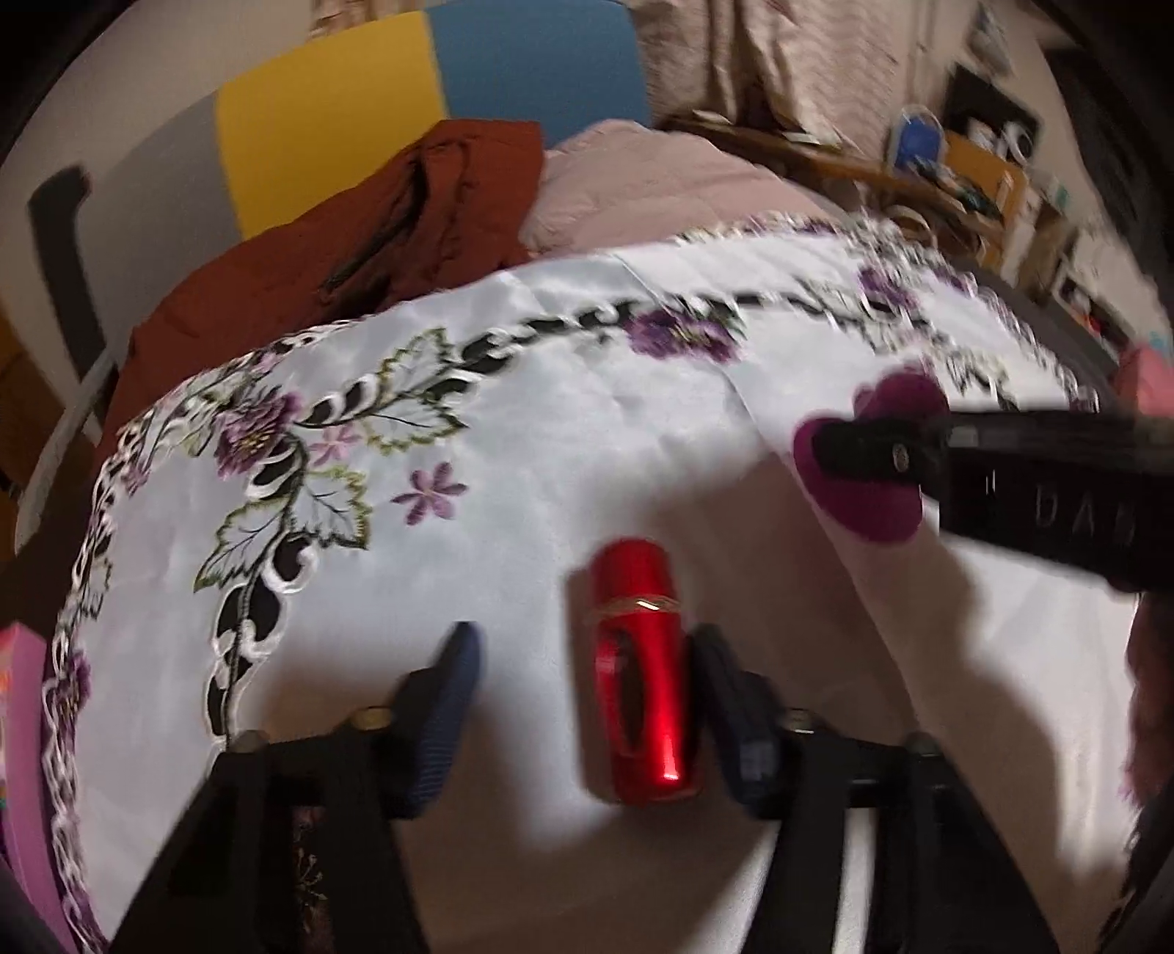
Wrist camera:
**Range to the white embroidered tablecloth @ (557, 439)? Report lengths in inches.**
6.9 inches

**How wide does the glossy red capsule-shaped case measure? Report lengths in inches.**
0.9 inches

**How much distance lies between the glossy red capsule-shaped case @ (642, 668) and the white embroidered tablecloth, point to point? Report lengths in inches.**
4.1 inches

